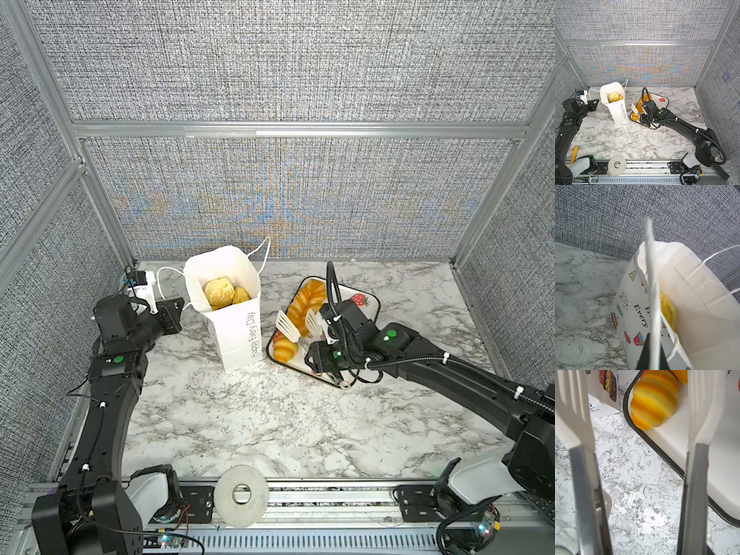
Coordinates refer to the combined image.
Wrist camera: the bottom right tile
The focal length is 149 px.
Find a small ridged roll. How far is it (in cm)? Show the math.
Location: (654, 396)
Edges: (631, 418), (676, 379)
Span in the image = sqrt((676 - 631)**2 + (418 - 379)**2) = 60 px
Real span ~ 8.3 cm
Depth = focal length * real span / span in the image = 149 * 8.3 / 60 = 20.6 cm
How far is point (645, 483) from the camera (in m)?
0.253
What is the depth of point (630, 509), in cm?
26.2
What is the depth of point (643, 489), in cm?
25.4
